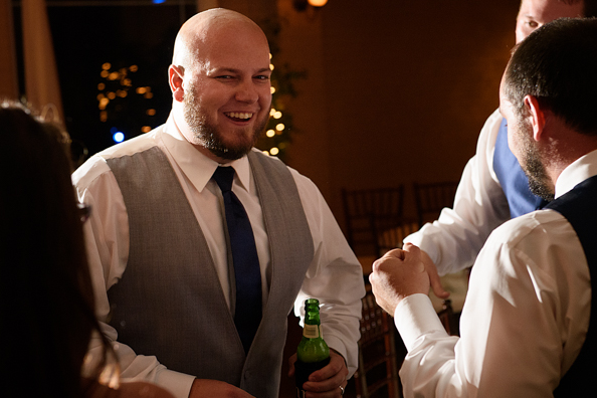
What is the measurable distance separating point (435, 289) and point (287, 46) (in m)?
5.86

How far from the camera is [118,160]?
68.2 inches

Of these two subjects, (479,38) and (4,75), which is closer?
(4,75)

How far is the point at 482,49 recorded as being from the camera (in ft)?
27.4

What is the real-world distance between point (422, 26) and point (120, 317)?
710cm

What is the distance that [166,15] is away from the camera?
24.3ft

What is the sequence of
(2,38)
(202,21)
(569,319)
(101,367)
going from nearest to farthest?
(101,367) → (569,319) → (202,21) → (2,38)

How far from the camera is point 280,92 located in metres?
6.88

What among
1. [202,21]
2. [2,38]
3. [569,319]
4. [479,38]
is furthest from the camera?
[479,38]

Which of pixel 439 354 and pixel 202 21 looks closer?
pixel 439 354

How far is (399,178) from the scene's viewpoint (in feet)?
26.6

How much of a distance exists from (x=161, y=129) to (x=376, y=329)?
1255mm

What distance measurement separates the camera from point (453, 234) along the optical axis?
7.47ft

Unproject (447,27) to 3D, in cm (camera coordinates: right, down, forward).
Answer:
(170, -195, 822)

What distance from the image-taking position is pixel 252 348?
66.3 inches

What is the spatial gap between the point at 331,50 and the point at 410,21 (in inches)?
40.8

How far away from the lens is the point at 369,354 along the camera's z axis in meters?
5.49

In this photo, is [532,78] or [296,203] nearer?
[532,78]

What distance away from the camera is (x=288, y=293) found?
5.92ft

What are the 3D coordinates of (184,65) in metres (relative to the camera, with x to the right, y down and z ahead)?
(-0.30, -0.35, 1.87)

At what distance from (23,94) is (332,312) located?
18.9 ft

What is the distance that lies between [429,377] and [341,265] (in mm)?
734

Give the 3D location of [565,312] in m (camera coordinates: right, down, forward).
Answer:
(0.44, 0.19, 1.18)
